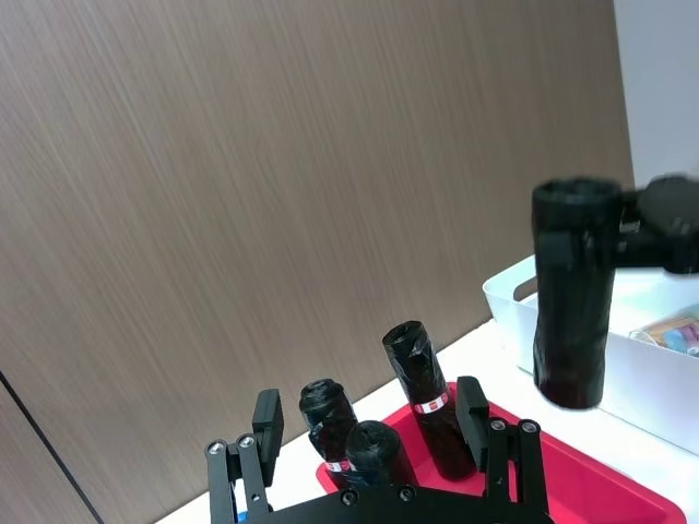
depth of point column 66, row 145 = 0.43 m
the colourful label at pixel column 667, row 331 z distance from camera = 0.52 m
point column 221, row 383 depth estimate = 0.53 m
point column 24, row 161 depth from viewpoint = 0.42 m
